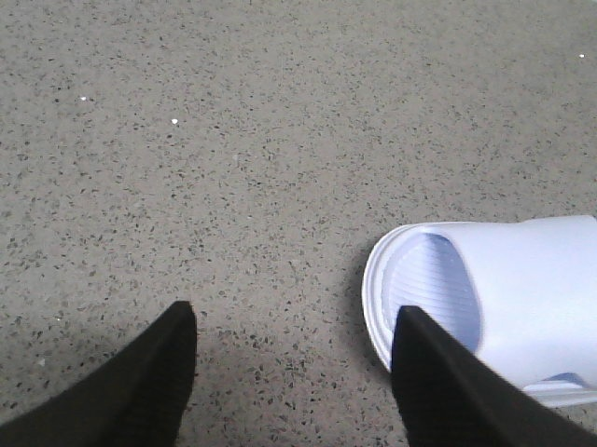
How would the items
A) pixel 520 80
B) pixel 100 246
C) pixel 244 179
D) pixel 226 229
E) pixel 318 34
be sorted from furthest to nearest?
pixel 520 80 > pixel 318 34 > pixel 244 179 > pixel 226 229 > pixel 100 246

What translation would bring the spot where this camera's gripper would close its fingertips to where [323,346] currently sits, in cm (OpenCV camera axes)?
(1.2, 3.7, 11.0)

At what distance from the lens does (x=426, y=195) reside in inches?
11.67

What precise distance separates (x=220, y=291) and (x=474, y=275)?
123mm

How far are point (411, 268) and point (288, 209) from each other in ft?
0.25

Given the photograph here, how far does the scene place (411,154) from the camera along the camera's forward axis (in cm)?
31.3

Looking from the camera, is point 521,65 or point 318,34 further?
point 521,65

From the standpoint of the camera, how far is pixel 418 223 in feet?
0.93

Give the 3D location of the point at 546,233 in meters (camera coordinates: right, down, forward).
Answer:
(0.124, 0.014, 0.232)

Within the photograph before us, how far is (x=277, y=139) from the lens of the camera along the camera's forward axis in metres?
0.29

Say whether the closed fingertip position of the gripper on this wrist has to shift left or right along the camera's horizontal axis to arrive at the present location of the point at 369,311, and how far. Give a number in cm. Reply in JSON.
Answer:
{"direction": "right", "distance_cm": 3.3}

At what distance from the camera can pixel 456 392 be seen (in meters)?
0.08

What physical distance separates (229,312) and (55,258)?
8.6cm

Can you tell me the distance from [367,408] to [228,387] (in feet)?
0.22

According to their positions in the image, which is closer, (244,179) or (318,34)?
(244,179)

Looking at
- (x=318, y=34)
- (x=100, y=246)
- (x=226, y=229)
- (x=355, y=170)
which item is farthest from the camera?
(x=318, y=34)

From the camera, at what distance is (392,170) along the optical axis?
30.1 cm

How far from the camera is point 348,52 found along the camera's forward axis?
0.36 m

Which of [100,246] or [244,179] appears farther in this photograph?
[244,179]

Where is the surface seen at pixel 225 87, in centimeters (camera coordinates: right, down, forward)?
(-4.9, -7.9, 30.7)

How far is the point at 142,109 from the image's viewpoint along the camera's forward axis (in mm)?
281

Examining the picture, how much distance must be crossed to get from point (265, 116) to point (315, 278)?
4.57 inches

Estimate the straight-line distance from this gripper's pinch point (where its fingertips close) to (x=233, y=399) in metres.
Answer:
0.11

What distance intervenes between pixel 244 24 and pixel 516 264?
25.1cm

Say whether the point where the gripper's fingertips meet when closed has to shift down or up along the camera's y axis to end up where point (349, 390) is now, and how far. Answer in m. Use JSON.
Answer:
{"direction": "down", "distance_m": 0.055}

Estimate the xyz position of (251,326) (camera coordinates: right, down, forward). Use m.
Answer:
(-0.023, 0.059, 0.224)

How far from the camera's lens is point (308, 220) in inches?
10.43
